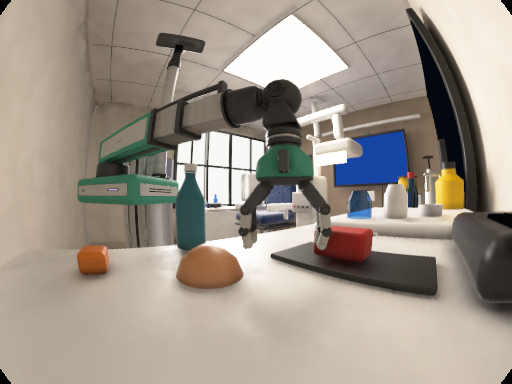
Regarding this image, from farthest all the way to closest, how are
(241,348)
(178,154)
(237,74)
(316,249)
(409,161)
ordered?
(178,154), (409,161), (237,74), (316,249), (241,348)

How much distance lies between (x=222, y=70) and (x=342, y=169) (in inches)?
121.25

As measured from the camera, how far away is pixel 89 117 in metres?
2.407

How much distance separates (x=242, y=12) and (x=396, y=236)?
2.312 m

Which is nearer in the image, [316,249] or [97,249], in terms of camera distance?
[97,249]

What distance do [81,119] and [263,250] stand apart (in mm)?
3545

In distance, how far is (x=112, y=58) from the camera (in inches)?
63.72

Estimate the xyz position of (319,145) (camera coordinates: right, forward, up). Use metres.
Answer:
(0.787, 2.183, 0.576)

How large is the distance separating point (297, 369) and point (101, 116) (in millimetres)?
4527

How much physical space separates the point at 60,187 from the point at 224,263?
2725 millimetres

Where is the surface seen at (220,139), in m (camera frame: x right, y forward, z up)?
(-0.886, 4.497, 1.310)

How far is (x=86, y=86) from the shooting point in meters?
1.767

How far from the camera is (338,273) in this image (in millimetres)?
240

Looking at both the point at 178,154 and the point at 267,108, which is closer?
the point at 267,108

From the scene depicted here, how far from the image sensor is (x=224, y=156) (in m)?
4.565

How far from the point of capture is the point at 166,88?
0.625 m

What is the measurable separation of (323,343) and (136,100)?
14.021 ft

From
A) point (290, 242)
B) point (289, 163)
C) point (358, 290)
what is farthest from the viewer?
point (290, 242)

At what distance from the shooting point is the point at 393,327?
10.7 centimetres

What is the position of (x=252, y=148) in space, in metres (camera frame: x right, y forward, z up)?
(-0.098, 5.127, 1.212)

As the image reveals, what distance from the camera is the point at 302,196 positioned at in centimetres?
205.9

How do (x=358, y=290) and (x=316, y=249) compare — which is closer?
(x=358, y=290)

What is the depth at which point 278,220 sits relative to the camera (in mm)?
2503
